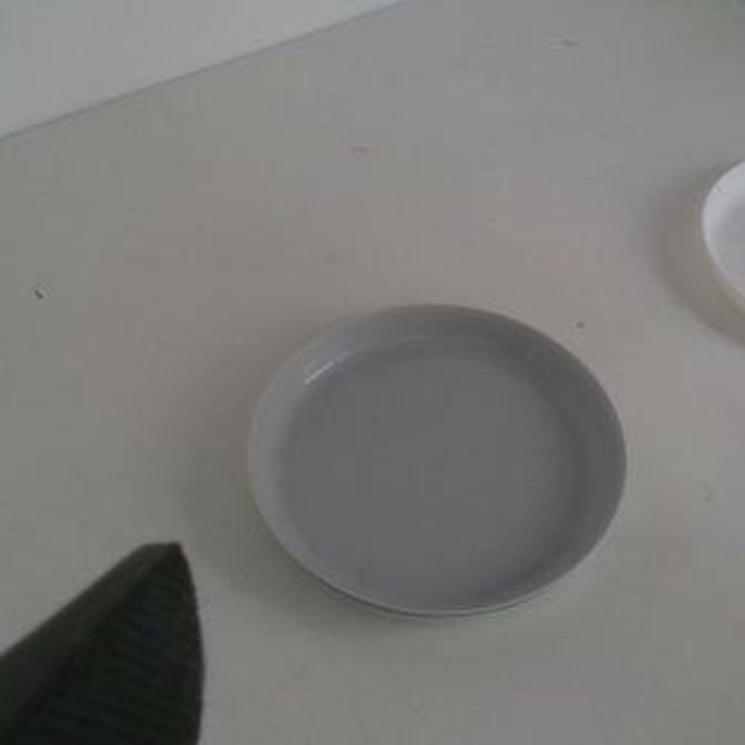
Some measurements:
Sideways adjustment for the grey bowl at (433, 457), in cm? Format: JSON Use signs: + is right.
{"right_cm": -2.6}
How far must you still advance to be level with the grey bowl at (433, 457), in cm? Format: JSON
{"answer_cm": 34.4}
